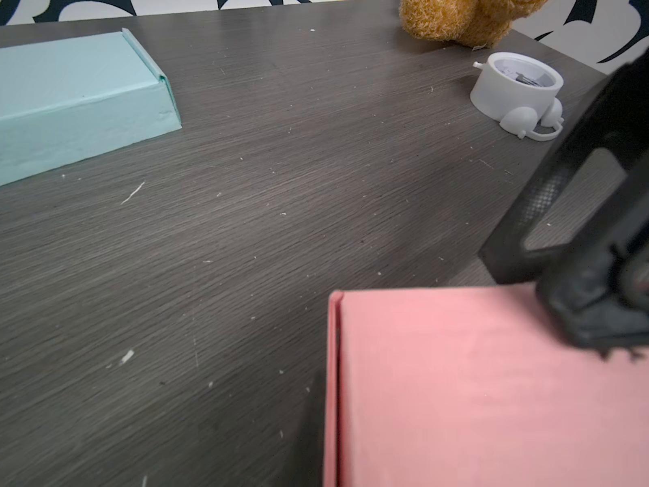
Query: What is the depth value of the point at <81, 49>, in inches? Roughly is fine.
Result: 9 inches.
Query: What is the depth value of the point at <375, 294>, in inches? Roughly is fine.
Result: 3 inches.
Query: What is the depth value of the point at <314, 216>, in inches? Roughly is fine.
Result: 8 inches.
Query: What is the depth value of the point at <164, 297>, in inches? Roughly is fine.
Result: 7 inches.
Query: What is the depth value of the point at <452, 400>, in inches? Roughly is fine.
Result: 2 inches.
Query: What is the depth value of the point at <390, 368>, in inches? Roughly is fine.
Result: 2 inches.
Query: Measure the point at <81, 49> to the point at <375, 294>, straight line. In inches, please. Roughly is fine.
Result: 13 inches.
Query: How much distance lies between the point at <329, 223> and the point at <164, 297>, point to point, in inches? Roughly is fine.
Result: 5 inches.
